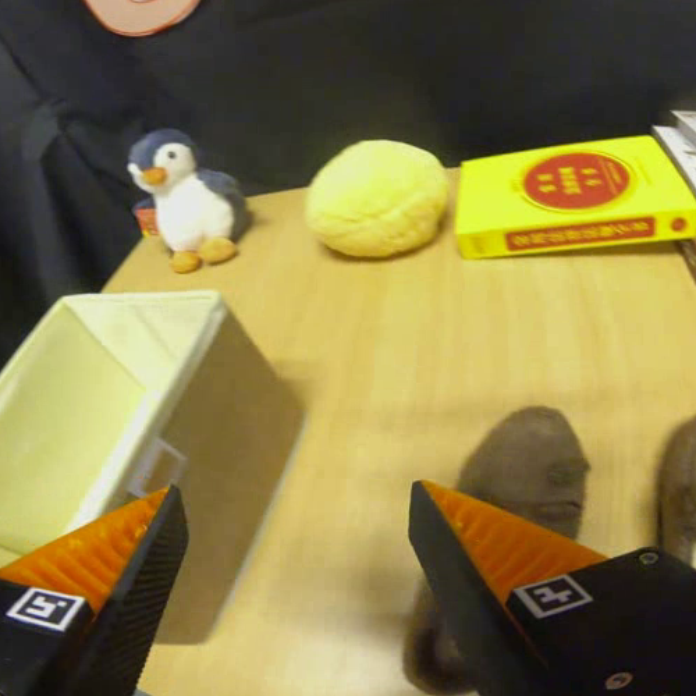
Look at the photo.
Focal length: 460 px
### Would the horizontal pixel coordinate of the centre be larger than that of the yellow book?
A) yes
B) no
B

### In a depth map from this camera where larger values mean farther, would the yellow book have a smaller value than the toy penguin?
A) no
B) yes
B

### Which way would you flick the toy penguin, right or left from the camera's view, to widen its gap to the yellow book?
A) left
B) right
A

